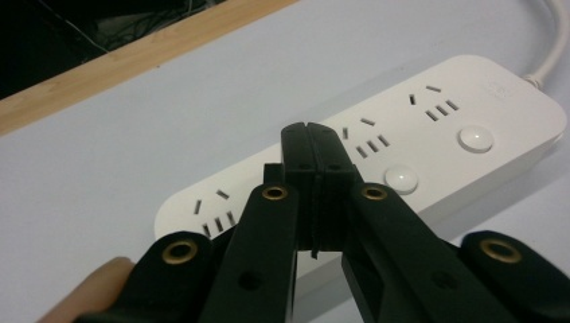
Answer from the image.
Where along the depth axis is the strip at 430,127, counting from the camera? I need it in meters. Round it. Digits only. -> 0.15
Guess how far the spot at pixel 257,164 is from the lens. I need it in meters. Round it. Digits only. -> 0.16
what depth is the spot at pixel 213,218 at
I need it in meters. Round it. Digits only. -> 0.14
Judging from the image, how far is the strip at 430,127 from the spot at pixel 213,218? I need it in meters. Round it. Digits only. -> 0.12
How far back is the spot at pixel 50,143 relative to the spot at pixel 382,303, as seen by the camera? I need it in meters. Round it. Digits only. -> 0.18
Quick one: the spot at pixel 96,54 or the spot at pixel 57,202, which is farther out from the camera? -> spot at pixel 96,54
